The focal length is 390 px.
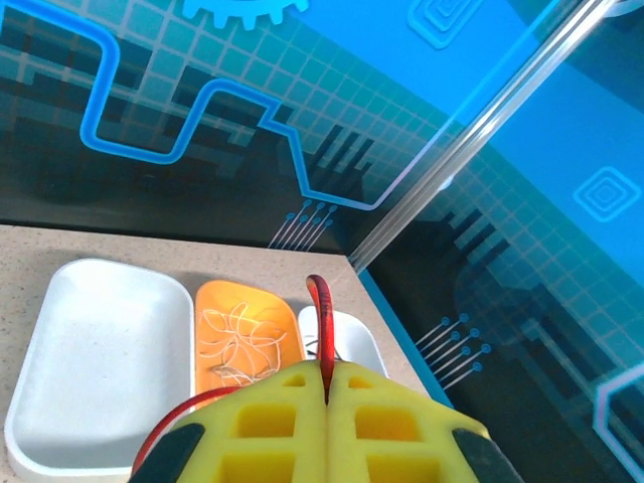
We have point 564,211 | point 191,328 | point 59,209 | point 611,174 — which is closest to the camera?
point 191,328

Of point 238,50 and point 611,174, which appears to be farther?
point 611,174

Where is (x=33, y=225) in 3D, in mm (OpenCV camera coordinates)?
(-400, -21, 538)

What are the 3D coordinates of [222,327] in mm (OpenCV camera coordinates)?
(-151, 132, 598)

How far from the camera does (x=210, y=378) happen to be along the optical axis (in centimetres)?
52.5

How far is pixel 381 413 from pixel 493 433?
2.724 feet

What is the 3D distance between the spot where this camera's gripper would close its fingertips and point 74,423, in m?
0.432

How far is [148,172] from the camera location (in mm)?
562

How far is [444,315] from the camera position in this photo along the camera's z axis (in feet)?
2.795

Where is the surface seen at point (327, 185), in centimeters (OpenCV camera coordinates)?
(1.1, -10.8, 76.6)

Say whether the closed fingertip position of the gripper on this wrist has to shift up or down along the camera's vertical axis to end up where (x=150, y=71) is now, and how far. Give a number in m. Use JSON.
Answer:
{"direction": "up", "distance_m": 0.236}

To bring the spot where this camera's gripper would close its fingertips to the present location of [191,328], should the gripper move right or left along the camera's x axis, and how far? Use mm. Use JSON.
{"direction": "left", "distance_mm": 164}

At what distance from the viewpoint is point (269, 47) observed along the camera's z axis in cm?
50.8

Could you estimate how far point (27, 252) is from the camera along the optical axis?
50.4 cm

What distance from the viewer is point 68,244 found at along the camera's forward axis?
548 millimetres

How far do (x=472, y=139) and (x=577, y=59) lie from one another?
22.1cm

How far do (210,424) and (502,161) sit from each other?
842 mm

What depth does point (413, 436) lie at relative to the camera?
6.8cm

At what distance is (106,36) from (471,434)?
0.504 meters

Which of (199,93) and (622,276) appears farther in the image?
(622,276)

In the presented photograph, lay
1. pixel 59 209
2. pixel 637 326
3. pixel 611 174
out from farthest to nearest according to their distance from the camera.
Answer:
pixel 611 174
pixel 637 326
pixel 59 209

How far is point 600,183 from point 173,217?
72.9 centimetres

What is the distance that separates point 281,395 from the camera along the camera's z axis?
7.3 centimetres

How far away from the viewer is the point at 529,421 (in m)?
0.713

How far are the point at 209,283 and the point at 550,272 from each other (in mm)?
598

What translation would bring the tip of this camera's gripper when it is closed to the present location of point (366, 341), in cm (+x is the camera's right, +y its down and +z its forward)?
(7.9, 14.5, 60.6)

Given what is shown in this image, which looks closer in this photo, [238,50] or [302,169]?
[238,50]
